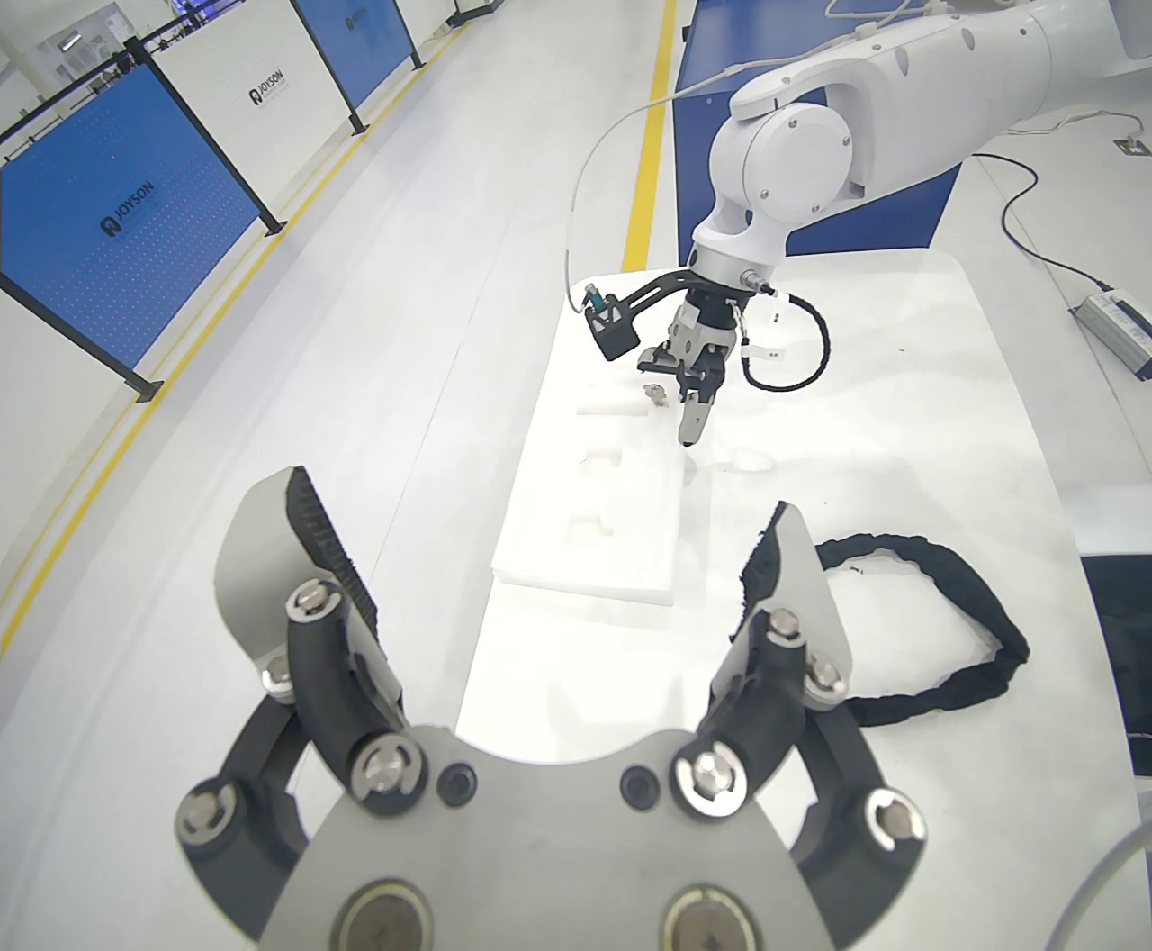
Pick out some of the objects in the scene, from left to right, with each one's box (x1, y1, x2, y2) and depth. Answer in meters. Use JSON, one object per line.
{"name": "white barrier panel", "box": [155, 0, 348, 202], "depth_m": 2.620}
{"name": "blue barrier panel", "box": [296, 0, 413, 107], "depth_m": 3.445}
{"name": "white foam block", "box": [492, 311, 686, 605], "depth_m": 0.498}
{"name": "black fabric loop", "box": [816, 534, 1030, 727], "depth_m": 0.332}

